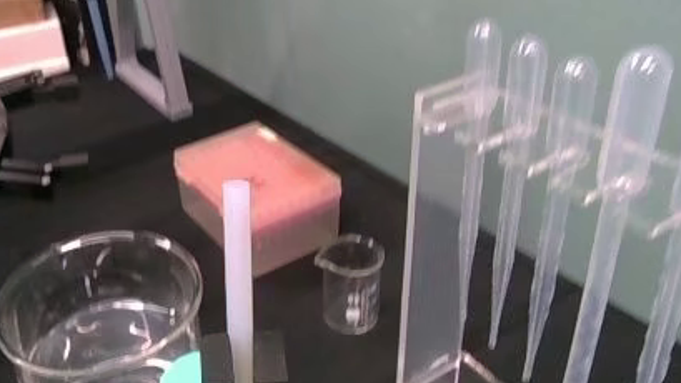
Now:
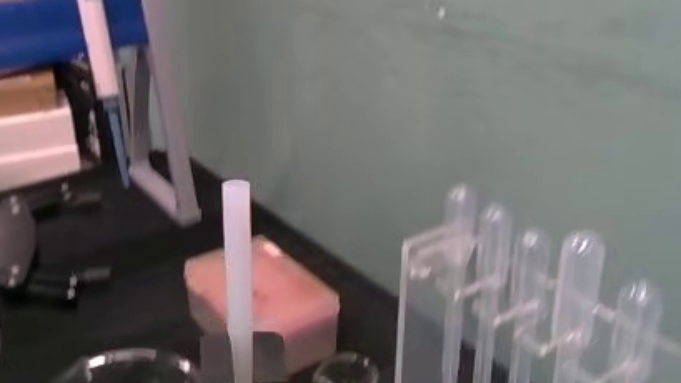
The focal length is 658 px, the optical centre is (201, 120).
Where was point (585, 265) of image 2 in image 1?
[648, 88]
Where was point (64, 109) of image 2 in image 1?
[52, 21]
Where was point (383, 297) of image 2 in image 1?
[391, 183]
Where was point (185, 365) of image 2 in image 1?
[166, 245]
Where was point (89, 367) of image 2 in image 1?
[61, 252]
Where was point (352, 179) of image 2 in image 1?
[352, 73]
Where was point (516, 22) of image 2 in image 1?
out of view
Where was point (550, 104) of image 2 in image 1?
out of view
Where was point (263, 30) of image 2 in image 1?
out of view
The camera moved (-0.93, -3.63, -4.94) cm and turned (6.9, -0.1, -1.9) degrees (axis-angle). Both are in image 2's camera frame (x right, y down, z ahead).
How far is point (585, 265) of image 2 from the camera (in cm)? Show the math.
Match in image 1: (648, 88)
Lens distortion: small
With the camera's turn undone = (648, 88) rotated by (-6.9, 0.1, 1.9) degrees = (650, 182)
Shift in y = 182 - 265 = -83 px
Pixels from centre = 182 - 120 = 62 px
Depth = (focal length × move down - pixels from centre × move ahead) / shift = (658 × (-3.63) - 62 × (-4.94)) / (-83) = (-2388.54 - (-306.28)) / (-83) = -2082.26 / (-83) = 25.1 cm
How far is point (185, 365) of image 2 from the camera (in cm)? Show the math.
Match in image 1: (166, 245)
Lens distortion: small
With the camera's turn undone = (166, 245) rotated by (-6.9, 0.1, 1.9) degrees = (160, 328)
Shift in y = 328 - 365 = -37 px
Pixels from centre = 328 - 120 = 208 px
Depth = (focal length × move down - pixels from centre × move ahead) / shift = (658 × (-3.63) - 208 × (-4.94)) / (-37) = (-2388.54 - (-1027.52)) / (-37) = -1361.02 / (-37) = 36.8 cm
